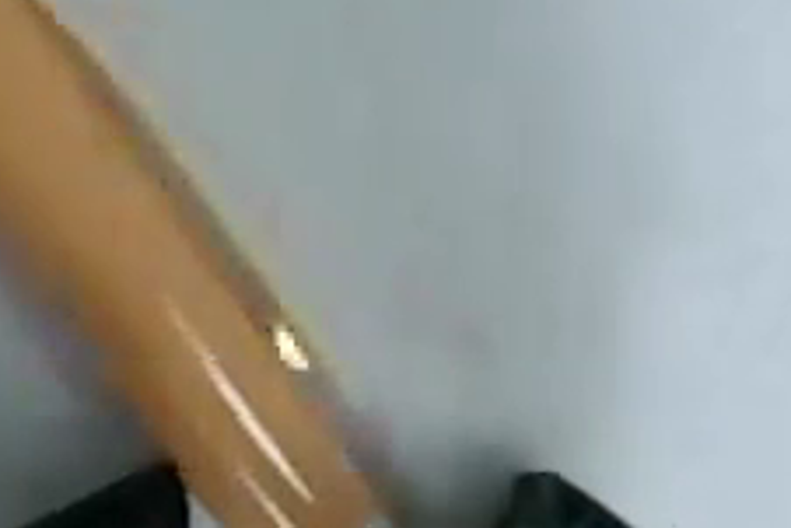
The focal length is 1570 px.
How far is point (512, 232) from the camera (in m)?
0.133
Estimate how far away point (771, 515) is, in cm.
14.3
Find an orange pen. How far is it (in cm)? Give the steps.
Position in the image: (8, 99)
Edge pixels: (105, 365), (242, 262)
Apparent size = √((242 - 105)² + (365 - 262)²) = 171 px
Actual size ≈ 1.4 cm
Distance from the camera = focal length · actual size / apparent size = 1570 · 1.4 / 171 = 12.9 cm
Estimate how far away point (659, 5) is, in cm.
12.9
